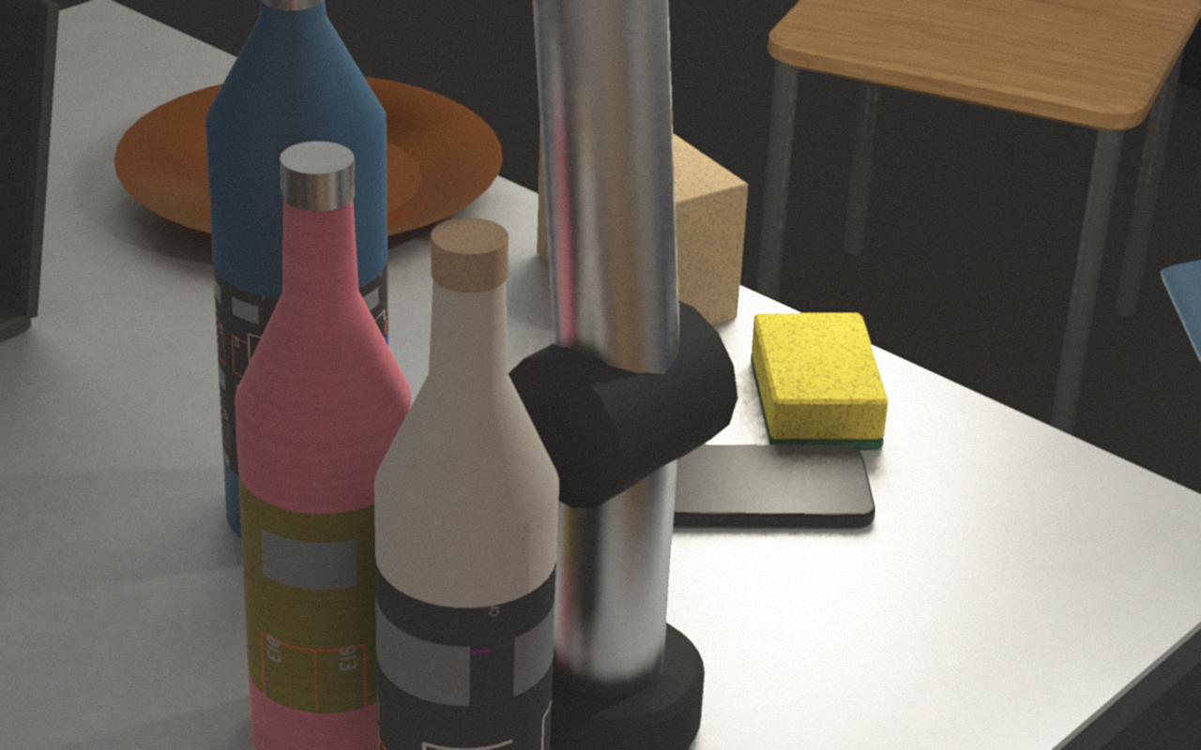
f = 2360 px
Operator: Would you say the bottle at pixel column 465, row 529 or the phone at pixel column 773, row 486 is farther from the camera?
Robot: The phone
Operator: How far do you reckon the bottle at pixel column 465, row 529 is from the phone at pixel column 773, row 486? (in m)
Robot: 0.39 m
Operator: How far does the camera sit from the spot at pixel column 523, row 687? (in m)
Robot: 0.99 m
